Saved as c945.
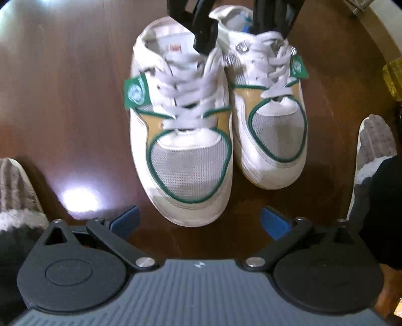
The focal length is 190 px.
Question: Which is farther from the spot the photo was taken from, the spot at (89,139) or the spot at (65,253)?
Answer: The spot at (89,139)

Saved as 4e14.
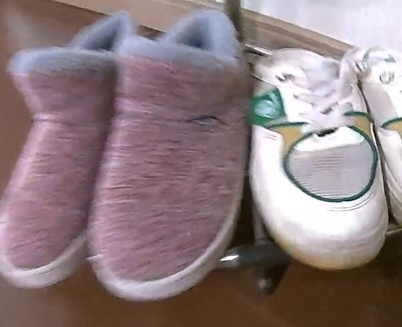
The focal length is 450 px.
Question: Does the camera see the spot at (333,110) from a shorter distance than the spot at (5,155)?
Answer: Yes

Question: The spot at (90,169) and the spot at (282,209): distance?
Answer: 0.155m

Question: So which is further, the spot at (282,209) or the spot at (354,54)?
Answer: The spot at (354,54)

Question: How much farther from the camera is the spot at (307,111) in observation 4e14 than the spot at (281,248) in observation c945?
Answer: 0.283m

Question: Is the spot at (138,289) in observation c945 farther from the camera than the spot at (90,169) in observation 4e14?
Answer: No

